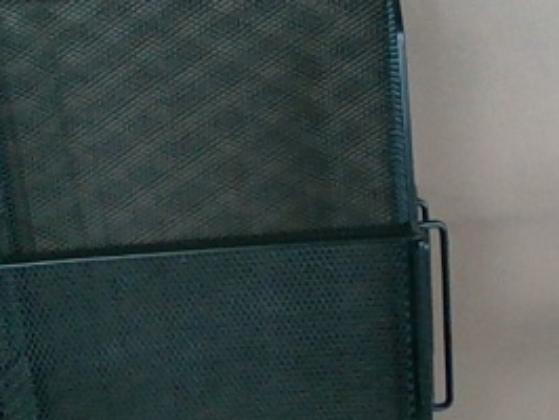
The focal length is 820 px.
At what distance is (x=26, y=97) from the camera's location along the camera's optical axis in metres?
0.497

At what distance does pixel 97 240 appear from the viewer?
512 millimetres

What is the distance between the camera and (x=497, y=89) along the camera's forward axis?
0.482 meters

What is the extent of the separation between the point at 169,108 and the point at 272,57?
6.9 cm

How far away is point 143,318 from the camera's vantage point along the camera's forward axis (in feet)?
1.679

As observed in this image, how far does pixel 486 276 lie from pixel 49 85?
291 mm

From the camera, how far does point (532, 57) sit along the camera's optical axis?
47.8cm

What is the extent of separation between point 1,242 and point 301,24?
228 mm

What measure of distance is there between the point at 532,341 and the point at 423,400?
0.163m

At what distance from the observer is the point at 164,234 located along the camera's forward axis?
50.8 cm

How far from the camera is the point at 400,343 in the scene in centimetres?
49.7

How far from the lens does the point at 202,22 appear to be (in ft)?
1.586

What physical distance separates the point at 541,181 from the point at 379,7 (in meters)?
0.142

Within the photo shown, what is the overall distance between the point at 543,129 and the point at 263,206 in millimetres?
173

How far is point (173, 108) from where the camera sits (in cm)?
49.4

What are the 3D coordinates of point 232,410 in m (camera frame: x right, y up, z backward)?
(-0.030, -0.130, -0.519)

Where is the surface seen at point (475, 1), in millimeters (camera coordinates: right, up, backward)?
(113, 120, -474)

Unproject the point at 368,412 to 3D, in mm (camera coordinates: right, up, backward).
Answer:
(57, -130, -513)
